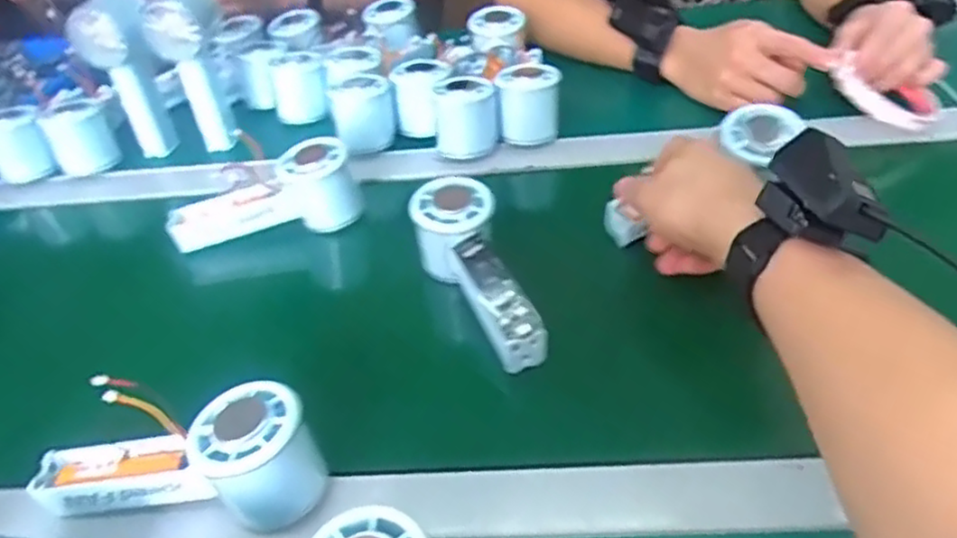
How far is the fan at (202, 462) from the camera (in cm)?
37.9
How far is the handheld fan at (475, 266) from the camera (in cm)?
48.1
